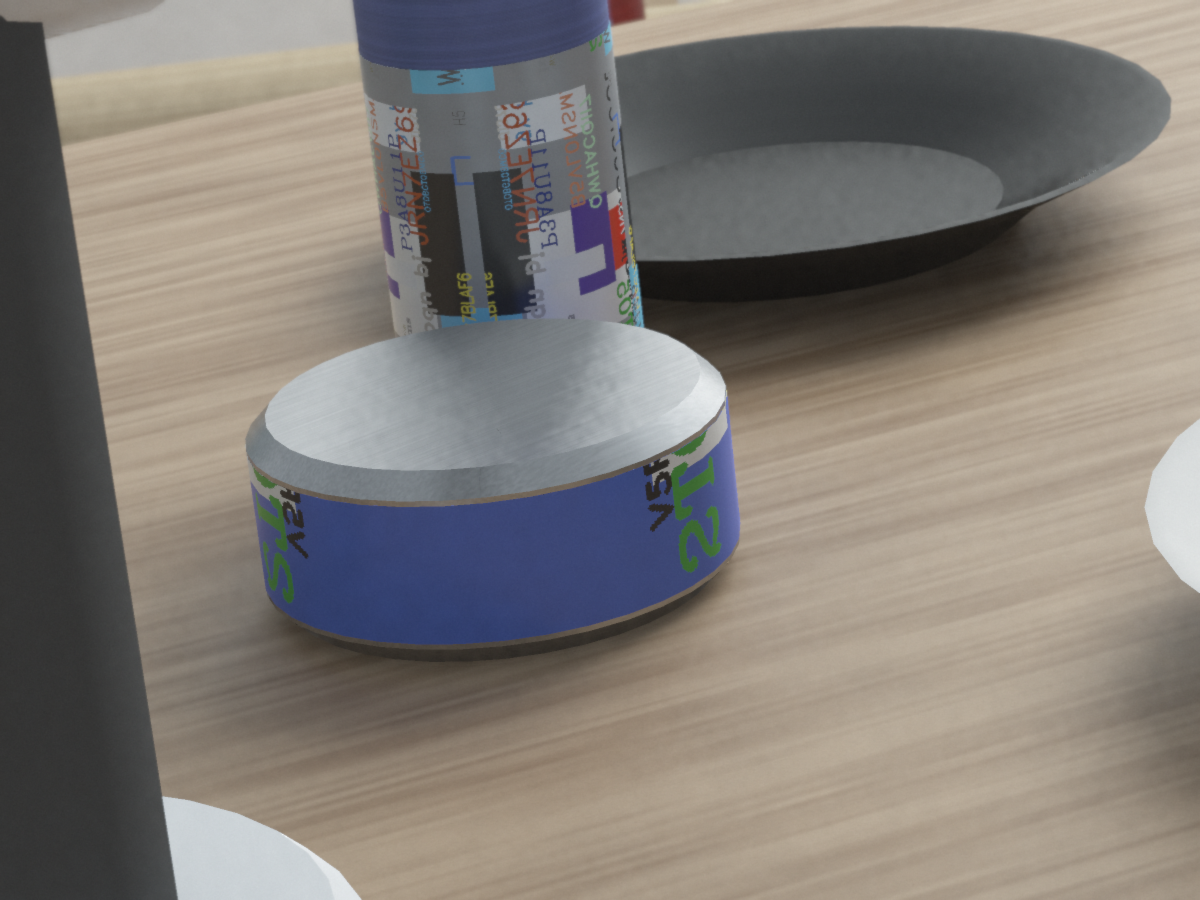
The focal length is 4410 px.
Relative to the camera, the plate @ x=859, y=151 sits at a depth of 995mm.
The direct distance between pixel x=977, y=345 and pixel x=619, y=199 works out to 85mm.
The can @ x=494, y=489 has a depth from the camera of 736mm.
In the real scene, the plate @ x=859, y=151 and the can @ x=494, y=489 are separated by 280mm, point to point.
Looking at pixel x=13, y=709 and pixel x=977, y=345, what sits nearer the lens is pixel x=13, y=709.
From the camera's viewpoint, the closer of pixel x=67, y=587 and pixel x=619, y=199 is pixel x=67, y=587.
